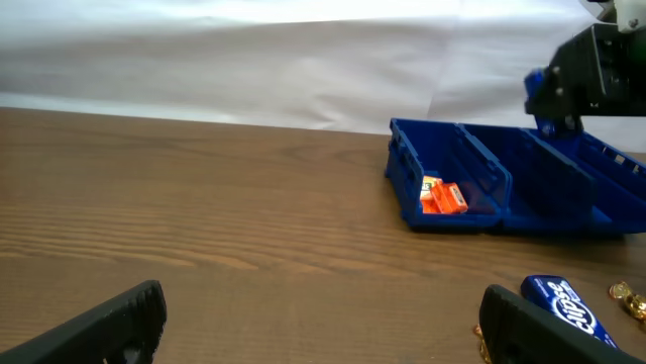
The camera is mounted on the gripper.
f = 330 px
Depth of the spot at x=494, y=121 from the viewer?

60.6cm from the camera.

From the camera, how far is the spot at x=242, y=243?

Roughly 35.4cm from the viewpoint.

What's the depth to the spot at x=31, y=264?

It's about 30.7cm away.

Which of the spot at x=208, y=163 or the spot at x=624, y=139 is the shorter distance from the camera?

The spot at x=208, y=163, it seems.

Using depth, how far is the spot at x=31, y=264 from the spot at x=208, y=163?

About 23.8cm.

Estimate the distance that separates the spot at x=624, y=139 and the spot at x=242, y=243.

Estimated: 74.9cm.

